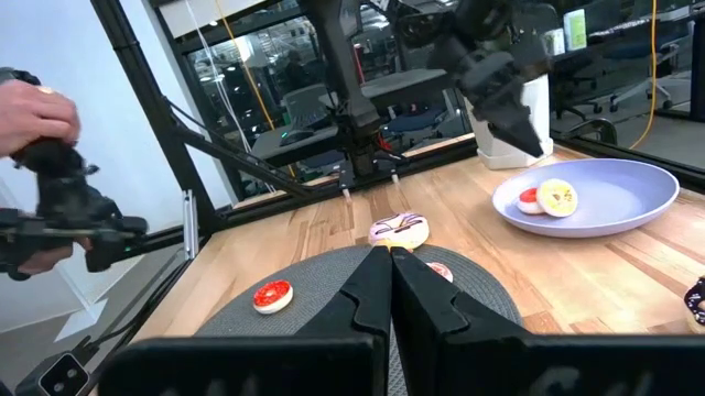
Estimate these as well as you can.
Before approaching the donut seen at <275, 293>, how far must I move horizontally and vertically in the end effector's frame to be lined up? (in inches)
Left 4 in; down 8 in.
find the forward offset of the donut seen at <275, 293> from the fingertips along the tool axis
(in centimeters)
27 cm.
